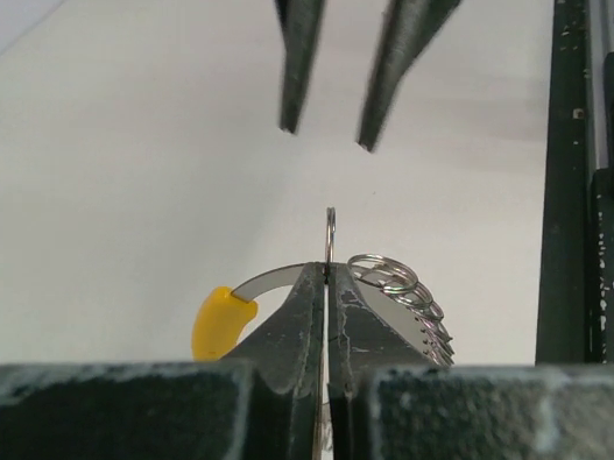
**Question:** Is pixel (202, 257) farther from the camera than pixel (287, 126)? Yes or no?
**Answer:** Yes.

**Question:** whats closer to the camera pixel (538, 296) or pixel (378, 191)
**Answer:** Pixel (538, 296).

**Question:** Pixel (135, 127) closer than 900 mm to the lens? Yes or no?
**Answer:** Yes.

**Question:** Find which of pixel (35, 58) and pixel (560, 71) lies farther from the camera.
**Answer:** Pixel (35, 58).

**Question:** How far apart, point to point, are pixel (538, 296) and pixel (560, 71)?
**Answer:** 284 mm.

